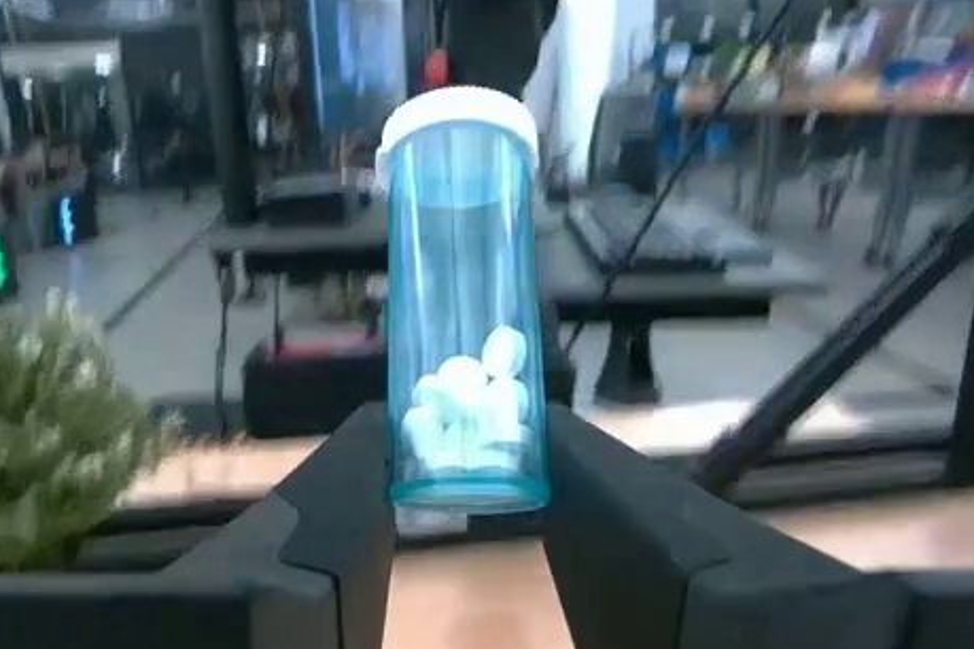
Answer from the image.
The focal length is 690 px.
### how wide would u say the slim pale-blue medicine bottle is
Around 22 mm, I'd say.

